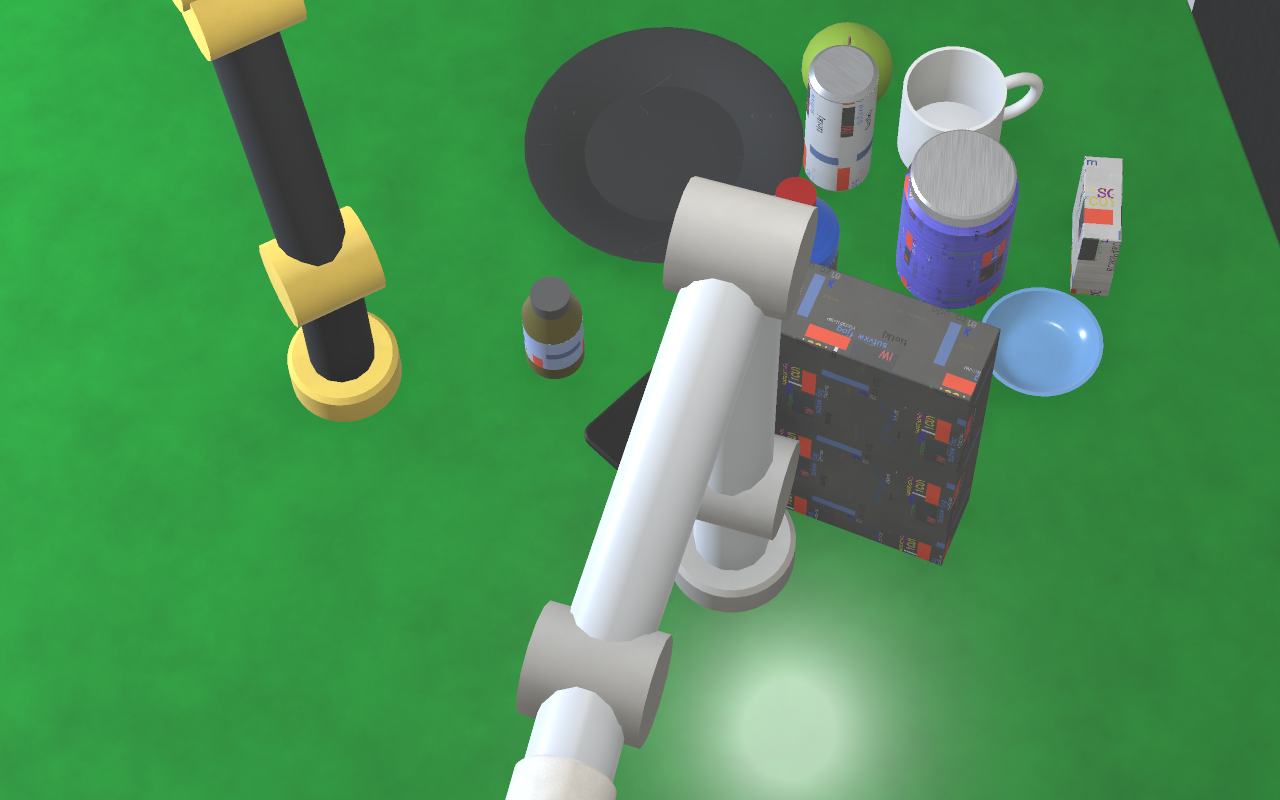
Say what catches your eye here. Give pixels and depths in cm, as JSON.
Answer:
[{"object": "jar", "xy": [957, 219], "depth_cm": 214.6}, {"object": "bowl", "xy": [1044, 341], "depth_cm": 224.3}]

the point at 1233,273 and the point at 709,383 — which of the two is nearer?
the point at 709,383

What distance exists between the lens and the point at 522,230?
7.555 ft

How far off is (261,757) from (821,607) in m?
0.422

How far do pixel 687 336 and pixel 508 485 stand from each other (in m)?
0.465

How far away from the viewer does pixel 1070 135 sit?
233.4cm

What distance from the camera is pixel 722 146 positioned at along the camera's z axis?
7.648ft

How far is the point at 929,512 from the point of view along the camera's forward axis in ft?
6.866

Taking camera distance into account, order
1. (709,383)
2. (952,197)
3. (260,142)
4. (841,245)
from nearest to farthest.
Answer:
(709,383), (260,142), (952,197), (841,245)

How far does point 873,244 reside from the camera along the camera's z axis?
7.516 ft

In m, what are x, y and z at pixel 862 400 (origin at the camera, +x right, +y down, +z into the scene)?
(0.152, 0.000, 1.989)

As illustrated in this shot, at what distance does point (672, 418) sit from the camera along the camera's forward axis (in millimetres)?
1761

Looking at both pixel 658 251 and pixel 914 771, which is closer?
pixel 914 771

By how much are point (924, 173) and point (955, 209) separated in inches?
1.50

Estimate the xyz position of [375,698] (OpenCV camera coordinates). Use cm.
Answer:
(-19.2, 21.7, 212.0)

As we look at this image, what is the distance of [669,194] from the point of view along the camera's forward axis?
2.311m

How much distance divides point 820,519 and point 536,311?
26.2cm

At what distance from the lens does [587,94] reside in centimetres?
234.9
